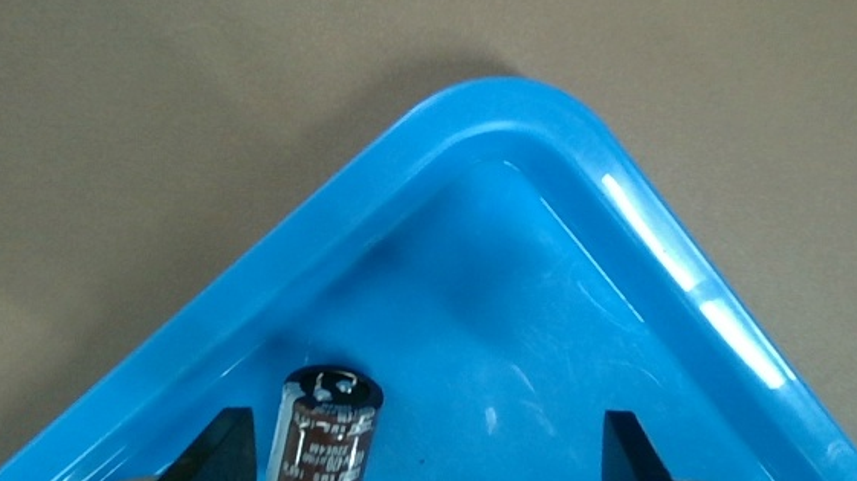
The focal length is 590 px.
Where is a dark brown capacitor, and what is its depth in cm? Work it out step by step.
Location: (321, 457)
Edges: (272, 447), (364, 468)
Size in pixels = √((364 - 272)² + (468 - 447)²) = 94 px
Real size ≈ 2.8 cm
Distance = focal length · real size / size in pixels = 590 · 2.8 / 94 = 17.6 cm
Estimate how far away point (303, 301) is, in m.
0.186
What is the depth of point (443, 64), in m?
0.177
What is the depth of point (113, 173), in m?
0.179
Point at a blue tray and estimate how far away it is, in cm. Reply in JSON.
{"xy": [477, 113], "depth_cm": 14.8}
